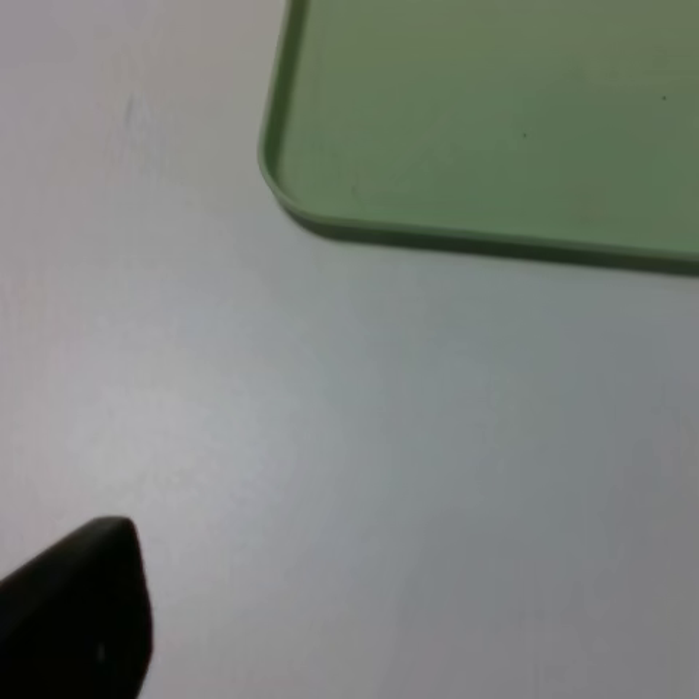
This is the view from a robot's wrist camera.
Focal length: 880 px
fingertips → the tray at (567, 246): 10 in
